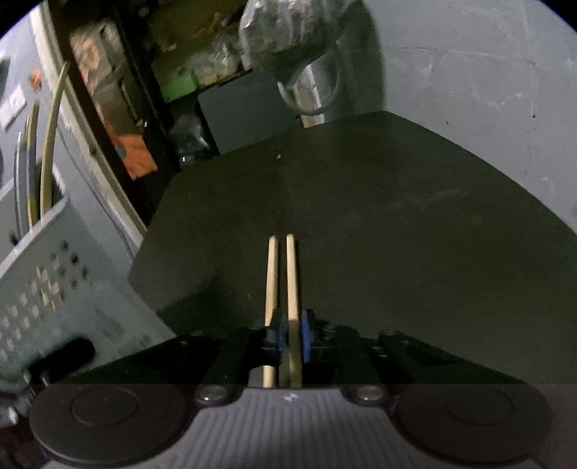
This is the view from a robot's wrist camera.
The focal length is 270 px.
**Question:** At what distance from the camera does the point at (384,114) appear? Roughly is fine. Reply in plain English.
**Answer:** It's roughly 48 cm from the lens.

**Question:** Of the point at (201,54) and the point at (455,428), which has the smaller depth? Reply in plain English.
**Answer:** That would be the point at (455,428).

**Question:** is the point at (356,158) further away than 19 cm from cam
True or false?
**Answer:** True.

**Question:** Which one is deeper in the image, the point at (303,66) or the point at (232,324)? Reply in plain English.
**Answer:** I'd go with the point at (303,66).

